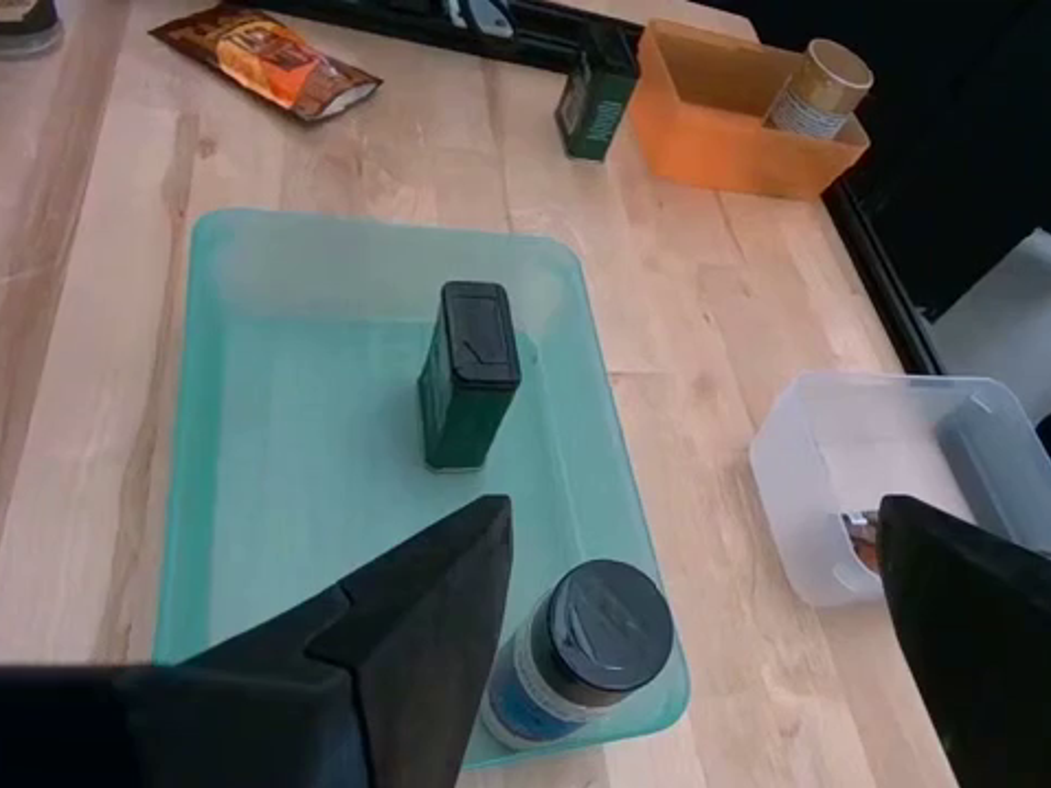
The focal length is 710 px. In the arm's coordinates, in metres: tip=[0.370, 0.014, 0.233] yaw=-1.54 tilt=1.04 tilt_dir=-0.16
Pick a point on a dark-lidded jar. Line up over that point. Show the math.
Dark-lidded jar: at (589, 648)
Going straight down, the gripper lands at: (472, 778)
Offset right in the picture ≈ 0.019 m
Offset up in the picture ≈ 0.020 m
Picture right, in the arm's axes = (cos(yaw), sin(yaw)) = (cos(-1.54), sin(-1.54)) = (0.031, -1.000)
Picture up, in the arm's axes = (-sin(yaw), cos(yaw)) = (1.000, 0.031)
Move = offset right * picture right + offset up * picture up = 0.019 * (0.031, -1.000) + 0.020 * (1.000, 0.031) = (0.021, -0.018) m
New position = tip + move = (0.370, 0.014) + (0.021, -0.018) = (0.391, -0.004) m
Length of the move = sqrt(0.021^2 + (-0.018)^2) = 0.028 m
Lined up before moving (within 0.02 m)? 0.028 >= 0.02, so no
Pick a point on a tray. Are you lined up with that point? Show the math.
Tray: at (306, 490)
Going straight down, the gripper lands at: (472, 778)
Offset right in the picture ≈ -0.094 m
Offset up in the picture ≈ 0.116 m
Picture right, in the arm's axes = (cos(yaw), sin(yaw)) = (cos(-1.54), sin(-1.54)) = (0.031, -1.000)
Picture up, in the arm's axes = (-sin(yaw), cos(yaw)) = (1.000, 0.031)
Move = offset right * picture right + offset up * picture up = -0.094 * (0.031, -1.000) + 0.116 * (1.000, 0.031) = (0.113, 0.098) m
New position = tip + move = (0.370, 0.014) + (0.113, 0.098) = (0.483, 0.112) m
Length of the move = sqrt(0.113^2 + 0.098^2) = 0.150 m
Lined up (within 0.02 m)? 0.150 >= 0.02, so no
